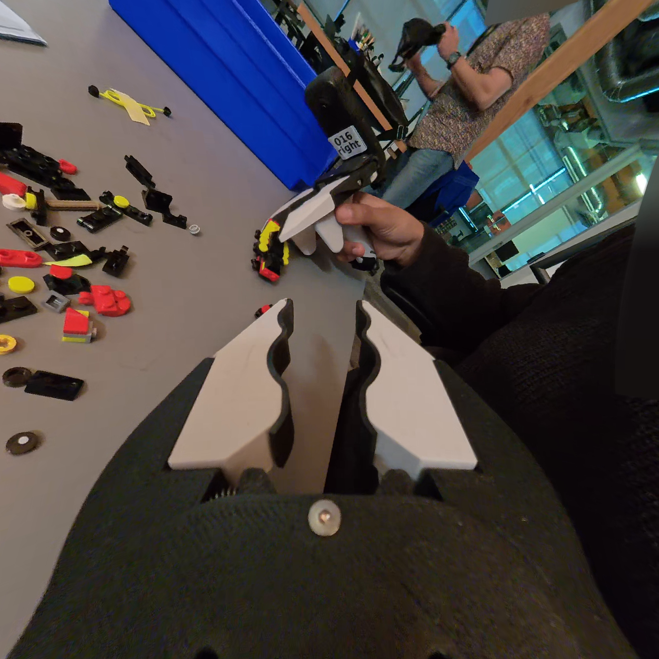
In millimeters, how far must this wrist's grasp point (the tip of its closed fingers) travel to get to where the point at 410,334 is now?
1323

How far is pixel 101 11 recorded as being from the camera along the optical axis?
11.43 inches

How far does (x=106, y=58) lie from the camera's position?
0.256 meters

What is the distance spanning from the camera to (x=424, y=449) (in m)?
0.066

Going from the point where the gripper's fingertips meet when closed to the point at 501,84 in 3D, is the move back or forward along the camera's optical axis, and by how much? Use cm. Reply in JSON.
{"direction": "forward", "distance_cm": 115.1}

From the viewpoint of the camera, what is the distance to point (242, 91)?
0.331m

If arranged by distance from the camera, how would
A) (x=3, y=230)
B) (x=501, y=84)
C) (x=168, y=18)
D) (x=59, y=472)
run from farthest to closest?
(x=501, y=84) > (x=168, y=18) > (x=3, y=230) > (x=59, y=472)

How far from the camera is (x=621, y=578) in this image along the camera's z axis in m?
0.120

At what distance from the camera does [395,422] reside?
72mm

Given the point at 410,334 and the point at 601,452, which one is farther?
the point at 410,334

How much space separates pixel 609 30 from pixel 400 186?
1833 mm

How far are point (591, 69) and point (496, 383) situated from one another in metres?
4.603

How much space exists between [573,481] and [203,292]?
253mm

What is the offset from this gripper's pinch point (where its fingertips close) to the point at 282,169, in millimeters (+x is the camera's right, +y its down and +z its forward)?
(-65, -207, 229)

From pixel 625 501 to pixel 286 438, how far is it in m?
0.170

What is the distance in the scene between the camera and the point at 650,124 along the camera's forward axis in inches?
109.35

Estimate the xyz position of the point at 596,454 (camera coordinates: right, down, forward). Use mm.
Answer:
(143, 67, 148)

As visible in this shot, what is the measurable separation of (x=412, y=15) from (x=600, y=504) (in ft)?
21.363

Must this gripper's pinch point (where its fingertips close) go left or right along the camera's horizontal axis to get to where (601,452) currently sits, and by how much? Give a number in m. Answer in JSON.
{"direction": "right", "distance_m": 0.144}

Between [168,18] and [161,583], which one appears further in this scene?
[168,18]

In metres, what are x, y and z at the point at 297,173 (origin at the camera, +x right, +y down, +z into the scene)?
(-0.044, -0.214, 0.381)

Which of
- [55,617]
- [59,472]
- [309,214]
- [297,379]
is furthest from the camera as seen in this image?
[309,214]

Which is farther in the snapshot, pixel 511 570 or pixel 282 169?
pixel 282 169

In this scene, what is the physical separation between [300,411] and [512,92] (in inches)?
76.90

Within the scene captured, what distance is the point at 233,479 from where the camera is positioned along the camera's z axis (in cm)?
6.4

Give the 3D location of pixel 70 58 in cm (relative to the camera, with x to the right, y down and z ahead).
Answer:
(-21.0, -21.9, 22.4)

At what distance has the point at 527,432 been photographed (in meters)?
0.183
